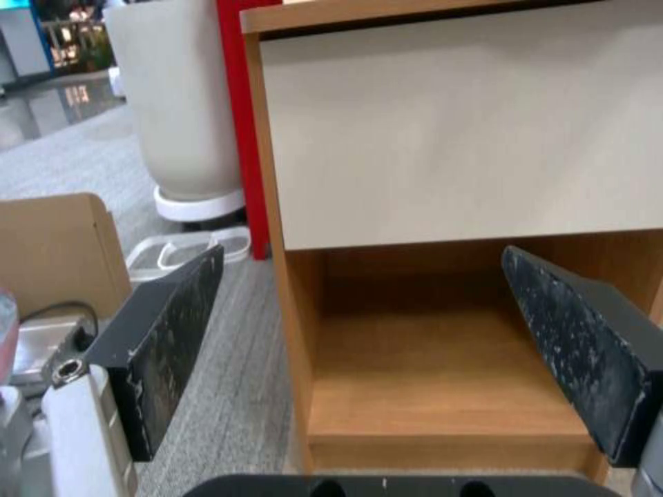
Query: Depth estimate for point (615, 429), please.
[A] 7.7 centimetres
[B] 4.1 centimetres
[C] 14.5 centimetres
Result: A
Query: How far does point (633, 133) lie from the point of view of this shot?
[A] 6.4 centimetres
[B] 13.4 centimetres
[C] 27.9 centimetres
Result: C
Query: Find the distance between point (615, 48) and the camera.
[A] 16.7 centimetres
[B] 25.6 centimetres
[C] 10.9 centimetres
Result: B
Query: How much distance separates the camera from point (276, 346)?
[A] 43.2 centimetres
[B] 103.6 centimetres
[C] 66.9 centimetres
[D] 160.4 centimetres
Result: C
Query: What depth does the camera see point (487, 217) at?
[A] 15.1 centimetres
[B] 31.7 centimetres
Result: B
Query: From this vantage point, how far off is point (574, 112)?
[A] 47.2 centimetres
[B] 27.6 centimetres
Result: B
